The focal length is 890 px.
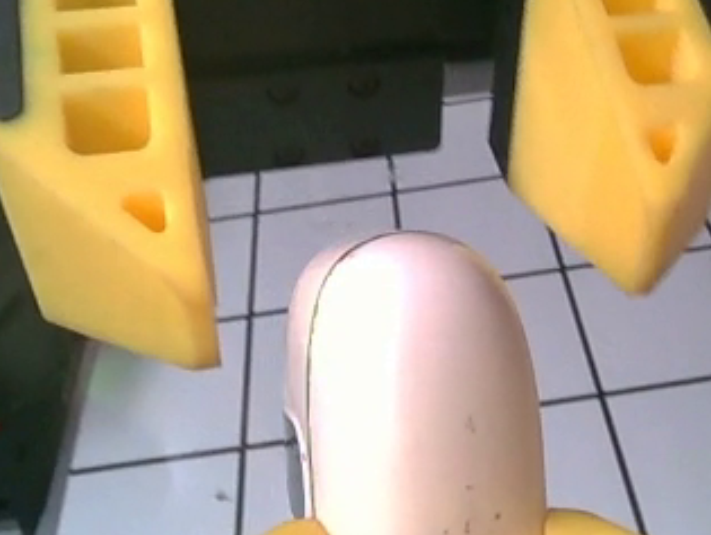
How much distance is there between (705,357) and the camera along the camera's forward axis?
0.492 meters

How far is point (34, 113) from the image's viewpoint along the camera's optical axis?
0.111 meters

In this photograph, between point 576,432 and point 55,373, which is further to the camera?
point 55,373

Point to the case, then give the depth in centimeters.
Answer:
[418,481], 8.0 centimeters

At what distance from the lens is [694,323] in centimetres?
51.0

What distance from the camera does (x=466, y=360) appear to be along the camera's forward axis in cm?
8.2

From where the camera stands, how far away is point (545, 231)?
586 mm

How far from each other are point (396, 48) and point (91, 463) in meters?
0.403

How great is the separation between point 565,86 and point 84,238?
7.1 centimetres

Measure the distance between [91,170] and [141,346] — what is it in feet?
0.073

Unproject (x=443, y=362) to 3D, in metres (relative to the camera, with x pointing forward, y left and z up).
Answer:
(0.082, -0.008, -0.009)

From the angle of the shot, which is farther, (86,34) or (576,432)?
(576,432)

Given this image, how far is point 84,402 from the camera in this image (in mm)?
546

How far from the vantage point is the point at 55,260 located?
0.113 m

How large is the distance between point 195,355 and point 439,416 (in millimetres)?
38

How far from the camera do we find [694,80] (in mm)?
121

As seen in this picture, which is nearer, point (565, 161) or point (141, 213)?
point (141, 213)

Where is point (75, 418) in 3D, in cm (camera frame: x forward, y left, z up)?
(53.7, 16.3, -8.8)
